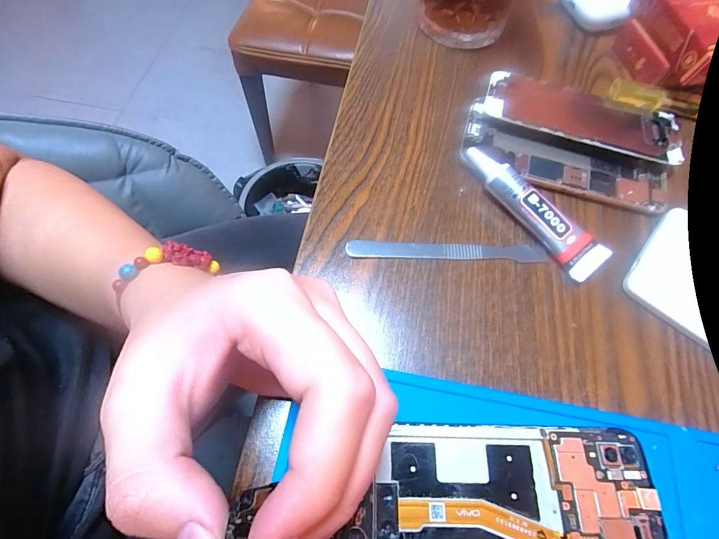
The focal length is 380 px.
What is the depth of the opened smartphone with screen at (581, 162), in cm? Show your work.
Opposite edges: (468, 110), (681, 164)
Physical span ~ 15.5 cm
Apparent span = sqrt((681 - 468)**2 + (164 - 110)**2) = 220 px
Depth = focal length * physical span / apparent span = 380 * 15.5 / 220 = 26.8 cm
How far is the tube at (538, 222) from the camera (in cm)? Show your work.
Opposite edges: (473, 146), (596, 270)
Physical span ~ 10.8 cm
Apparent span = sqrt((596 - 473)**2 + (270 - 146)**2) = 175 px
Depth = focal length * physical span / apparent span = 380 * 10.8 / 175 = 23.5 cm
